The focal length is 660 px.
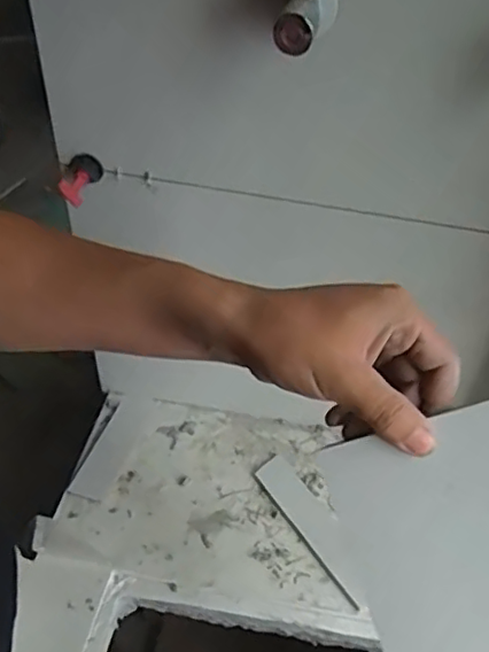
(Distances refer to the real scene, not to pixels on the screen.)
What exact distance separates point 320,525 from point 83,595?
0.963ft

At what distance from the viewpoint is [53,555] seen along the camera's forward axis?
768 mm

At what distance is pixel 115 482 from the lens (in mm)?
863

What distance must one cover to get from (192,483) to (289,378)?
0.506 metres

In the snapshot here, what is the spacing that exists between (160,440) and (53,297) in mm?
498

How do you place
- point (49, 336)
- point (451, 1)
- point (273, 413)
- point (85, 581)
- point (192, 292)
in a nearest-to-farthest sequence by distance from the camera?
point (192, 292), point (49, 336), point (451, 1), point (85, 581), point (273, 413)

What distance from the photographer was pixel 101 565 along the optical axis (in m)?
0.770

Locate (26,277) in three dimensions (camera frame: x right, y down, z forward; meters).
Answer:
(-0.143, -0.031, 0.454)

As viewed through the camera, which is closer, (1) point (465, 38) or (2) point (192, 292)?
(2) point (192, 292)

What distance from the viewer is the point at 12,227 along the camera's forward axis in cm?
47.3

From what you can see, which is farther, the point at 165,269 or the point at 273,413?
the point at 273,413

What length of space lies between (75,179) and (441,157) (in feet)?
1.214

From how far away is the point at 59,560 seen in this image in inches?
30.11

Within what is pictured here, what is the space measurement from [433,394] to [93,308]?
0.225m

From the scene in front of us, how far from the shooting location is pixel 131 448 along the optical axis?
0.904 meters

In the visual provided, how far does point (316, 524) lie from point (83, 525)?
28.7 centimetres

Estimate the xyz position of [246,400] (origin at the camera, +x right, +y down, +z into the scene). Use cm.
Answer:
(0.3, 10.7, 95.4)

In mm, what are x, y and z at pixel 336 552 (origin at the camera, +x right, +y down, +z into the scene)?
(112, 277, 784)

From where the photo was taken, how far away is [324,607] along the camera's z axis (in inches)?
29.00

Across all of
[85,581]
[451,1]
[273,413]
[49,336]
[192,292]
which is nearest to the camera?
[192,292]

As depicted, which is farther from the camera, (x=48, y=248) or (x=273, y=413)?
(x=273, y=413)

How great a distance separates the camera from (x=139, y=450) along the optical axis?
2.961 ft

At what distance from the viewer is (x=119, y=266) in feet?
1.465
